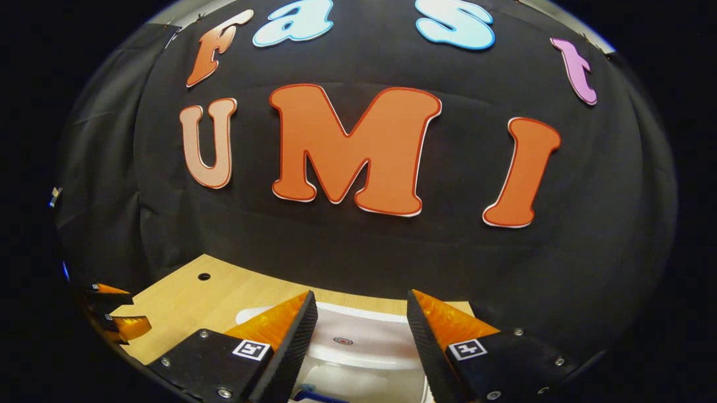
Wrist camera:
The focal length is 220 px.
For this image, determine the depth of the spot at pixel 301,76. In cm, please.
40.3cm
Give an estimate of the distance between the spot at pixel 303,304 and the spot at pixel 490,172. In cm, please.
44.4cm
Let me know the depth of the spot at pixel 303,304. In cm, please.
12.4cm
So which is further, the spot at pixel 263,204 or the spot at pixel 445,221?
The spot at pixel 263,204
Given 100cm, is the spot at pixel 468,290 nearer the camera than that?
Yes
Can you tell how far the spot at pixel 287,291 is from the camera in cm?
68.4cm
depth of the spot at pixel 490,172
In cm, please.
39.0cm
